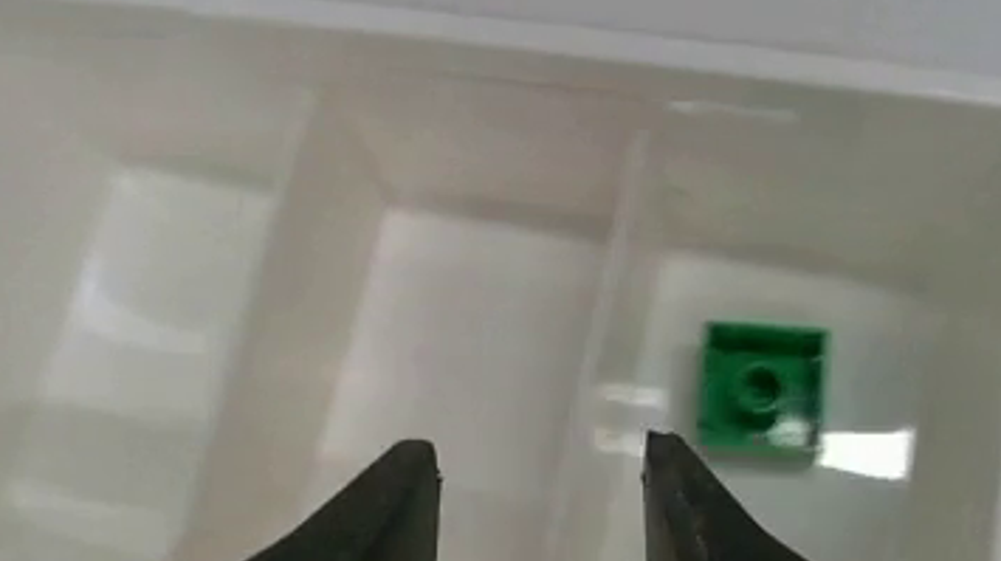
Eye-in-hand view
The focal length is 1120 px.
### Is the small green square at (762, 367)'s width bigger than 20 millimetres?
Yes.

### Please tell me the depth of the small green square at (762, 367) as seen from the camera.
296 millimetres.

